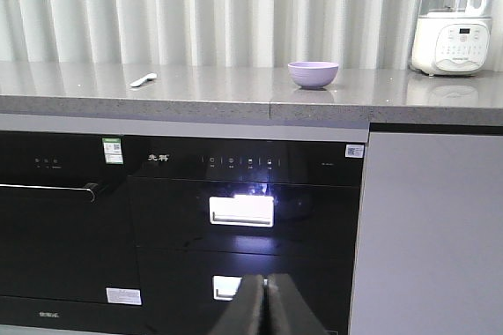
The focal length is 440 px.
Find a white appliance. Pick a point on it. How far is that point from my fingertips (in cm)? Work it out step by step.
Where the fingertips would meet: at (265, 307), depth ~ 12.0 cm
White appliance: at (452, 39), depth ~ 127.0 cm
Forward = object depth - fingertip depth = 127.0 - 12.0 = 115.0 cm
Right of the fingertips ~ 54.0 cm
Down from the fingertips ~ -49.0 cm
Straight-line distance = sqrt(forward**2 + right**2 + down**2) = sqrt(115.0**2 + 54.0**2 + (-49.0)**2) = 136.2 cm
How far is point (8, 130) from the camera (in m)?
1.098
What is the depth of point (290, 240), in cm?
113.3
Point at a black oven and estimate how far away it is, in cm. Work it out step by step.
Pixel: (226, 209)
Edges: (136, 236), (354, 245)
Apparent size = sqrt((354 - 136)**2 + (245 - 236)**2) = 218 px
Actual size ~ 57.7 cm
Depth = focal length * actual size / apparent size = 440 * 57.7 / 218 = 116.5 cm
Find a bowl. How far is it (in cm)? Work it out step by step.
Pixel: (311, 75)
Edges: (291, 75), (335, 75)
Apparent size = 335 - 291 = 44 px
Actual size ~ 11.2 cm
Depth = focal length * actual size / apparent size = 440 * 11.2 / 44 = 112.0 cm
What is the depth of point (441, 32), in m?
1.268
